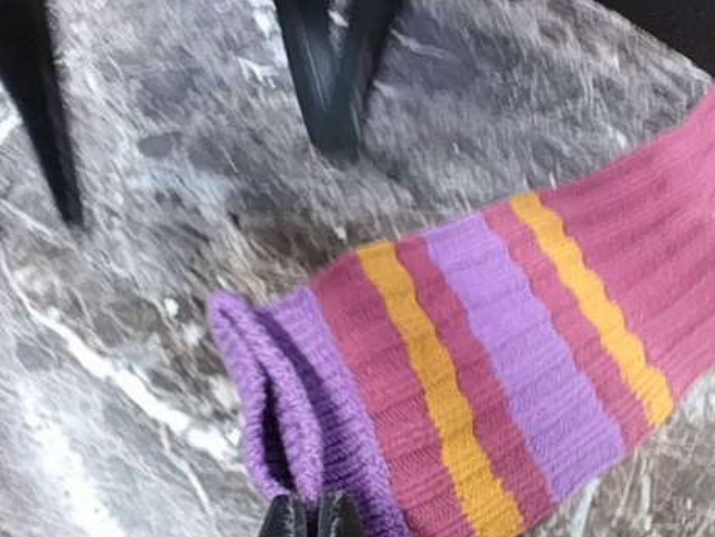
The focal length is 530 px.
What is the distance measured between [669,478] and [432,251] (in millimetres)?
90

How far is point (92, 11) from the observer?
9.05 inches

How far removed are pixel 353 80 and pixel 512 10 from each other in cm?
14.1

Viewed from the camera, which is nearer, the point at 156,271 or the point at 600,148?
the point at 156,271

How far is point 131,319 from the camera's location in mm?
139

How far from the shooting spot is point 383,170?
16.8 cm

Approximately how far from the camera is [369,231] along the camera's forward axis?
0.511 ft

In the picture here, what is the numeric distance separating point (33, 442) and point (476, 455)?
0.371ft

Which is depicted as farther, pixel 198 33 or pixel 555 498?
pixel 198 33

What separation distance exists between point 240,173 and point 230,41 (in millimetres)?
79

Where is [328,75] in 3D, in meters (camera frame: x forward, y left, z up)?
(0.144, 0.008, 0.054)

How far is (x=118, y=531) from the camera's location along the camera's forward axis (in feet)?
0.36

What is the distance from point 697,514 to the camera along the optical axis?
0.11 metres

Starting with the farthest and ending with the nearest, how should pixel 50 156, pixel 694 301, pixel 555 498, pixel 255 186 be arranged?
pixel 255 186 > pixel 694 301 > pixel 555 498 > pixel 50 156

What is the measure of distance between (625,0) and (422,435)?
229 millimetres

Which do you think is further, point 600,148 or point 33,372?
point 600,148

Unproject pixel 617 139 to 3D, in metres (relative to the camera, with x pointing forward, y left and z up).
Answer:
(0.179, -0.098, 0.047)

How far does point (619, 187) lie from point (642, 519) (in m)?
0.10

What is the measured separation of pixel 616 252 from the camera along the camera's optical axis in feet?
0.47

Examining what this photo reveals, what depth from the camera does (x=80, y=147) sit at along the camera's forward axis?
0.18m

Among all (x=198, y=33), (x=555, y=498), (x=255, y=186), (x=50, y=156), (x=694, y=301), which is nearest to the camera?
(x=50, y=156)

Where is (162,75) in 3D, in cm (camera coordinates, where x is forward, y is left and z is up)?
(19.7, 7.9, 7.9)

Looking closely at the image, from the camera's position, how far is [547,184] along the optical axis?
0.546ft
